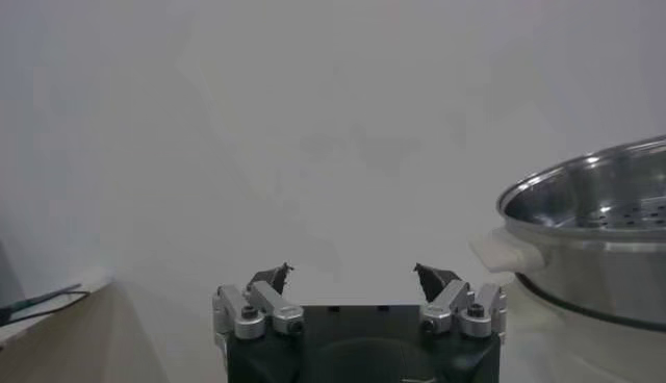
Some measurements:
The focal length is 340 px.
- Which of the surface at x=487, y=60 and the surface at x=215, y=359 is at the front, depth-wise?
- The surface at x=487, y=60
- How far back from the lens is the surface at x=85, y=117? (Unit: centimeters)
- 62.9 centimetres
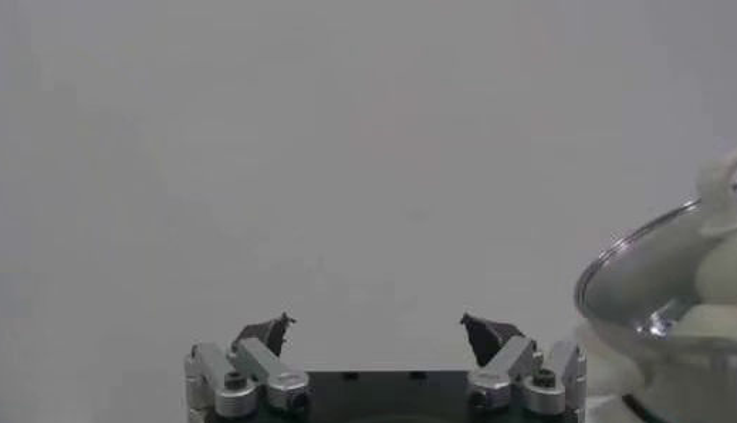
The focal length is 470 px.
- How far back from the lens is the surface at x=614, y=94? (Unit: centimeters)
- 60.4 centimetres
